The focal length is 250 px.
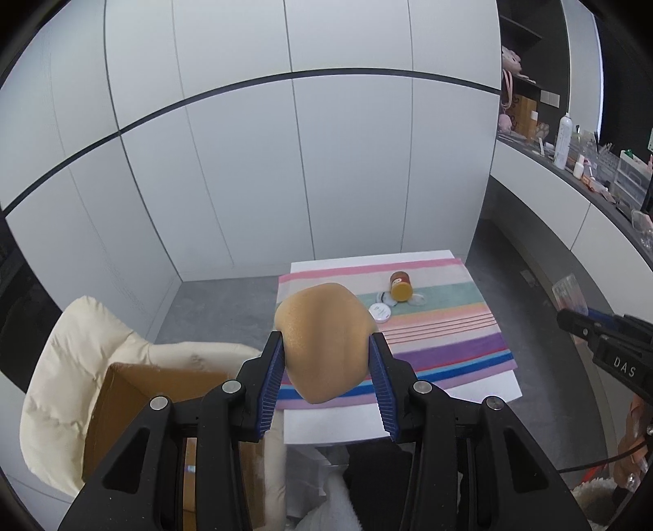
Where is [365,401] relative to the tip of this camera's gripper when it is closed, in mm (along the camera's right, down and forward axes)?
(84, 218, 331)

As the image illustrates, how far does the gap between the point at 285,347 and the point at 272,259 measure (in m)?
1.256

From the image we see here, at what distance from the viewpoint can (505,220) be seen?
1543mm

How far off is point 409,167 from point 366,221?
34.0 centimetres

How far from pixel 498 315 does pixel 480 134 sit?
89.8cm

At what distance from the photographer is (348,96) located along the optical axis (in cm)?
77.7

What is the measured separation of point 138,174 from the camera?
94.0cm

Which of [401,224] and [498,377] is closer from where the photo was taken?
[498,377]

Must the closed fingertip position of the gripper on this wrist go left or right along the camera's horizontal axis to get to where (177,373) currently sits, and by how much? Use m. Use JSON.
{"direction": "left", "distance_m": 0.249}

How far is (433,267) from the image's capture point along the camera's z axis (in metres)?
0.730

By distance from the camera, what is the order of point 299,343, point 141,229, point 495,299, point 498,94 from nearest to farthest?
1. point 299,343
2. point 498,94
3. point 141,229
4. point 495,299

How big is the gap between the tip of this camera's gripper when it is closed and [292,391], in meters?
0.413

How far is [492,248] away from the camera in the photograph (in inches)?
57.76

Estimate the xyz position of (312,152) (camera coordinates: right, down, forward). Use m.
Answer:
(-0.051, -0.514, 0.944)

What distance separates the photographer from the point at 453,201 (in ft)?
3.543

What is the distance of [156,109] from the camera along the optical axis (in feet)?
2.396

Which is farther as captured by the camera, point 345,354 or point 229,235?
point 229,235

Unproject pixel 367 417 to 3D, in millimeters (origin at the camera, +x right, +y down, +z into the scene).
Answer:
(86, 278, 436)

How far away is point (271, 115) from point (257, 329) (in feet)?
3.132

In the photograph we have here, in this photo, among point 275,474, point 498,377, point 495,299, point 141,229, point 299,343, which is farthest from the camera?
point 495,299

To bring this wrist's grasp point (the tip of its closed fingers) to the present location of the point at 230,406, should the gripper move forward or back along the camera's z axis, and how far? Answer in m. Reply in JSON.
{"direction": "back", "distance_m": 0.063}

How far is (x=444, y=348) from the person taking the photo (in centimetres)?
52.8

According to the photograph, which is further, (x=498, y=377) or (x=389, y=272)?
(x=389, y=272)

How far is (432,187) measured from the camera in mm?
1036

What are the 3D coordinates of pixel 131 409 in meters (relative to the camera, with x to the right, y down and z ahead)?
(-0.423, 0.290, 0.368)

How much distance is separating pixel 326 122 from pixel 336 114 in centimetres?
5.3

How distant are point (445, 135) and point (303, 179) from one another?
65.9 centimetres
